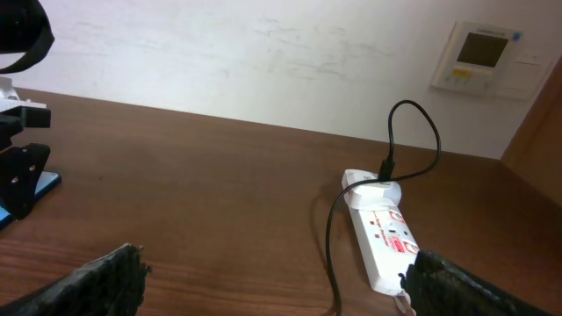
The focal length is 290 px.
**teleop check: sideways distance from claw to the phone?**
Left by 283 mm

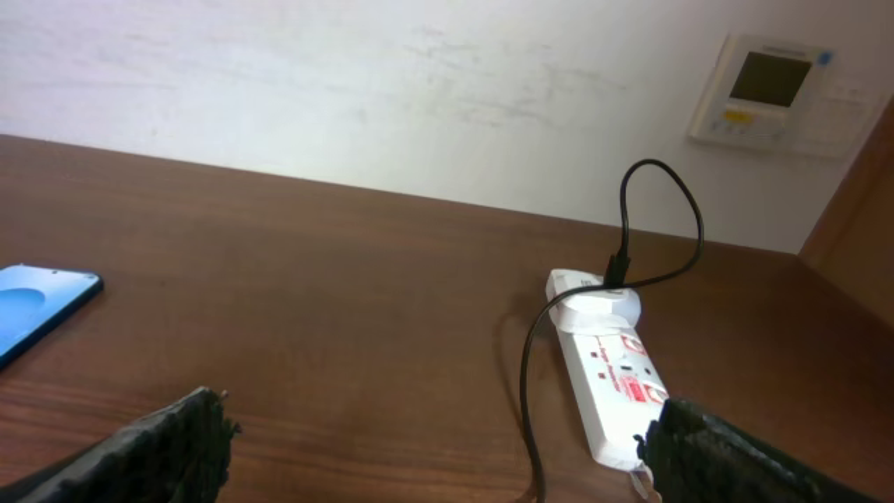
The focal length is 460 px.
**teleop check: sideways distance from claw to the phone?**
Left by 296 mm

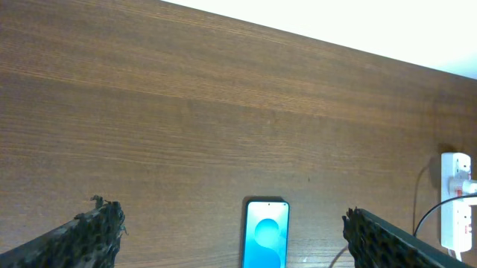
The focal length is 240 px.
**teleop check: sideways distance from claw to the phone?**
Right by 47 mm

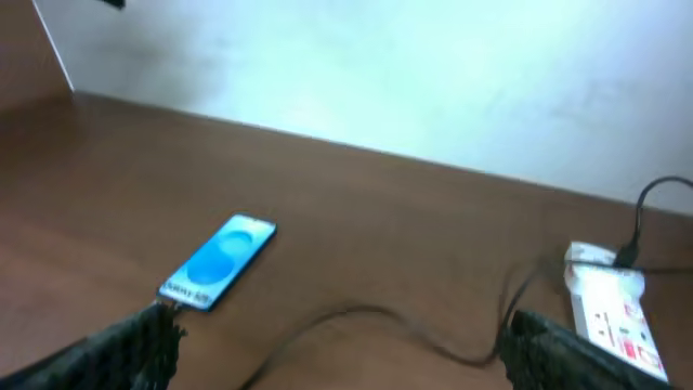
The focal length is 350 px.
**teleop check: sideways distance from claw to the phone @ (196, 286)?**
Left by 173 mm

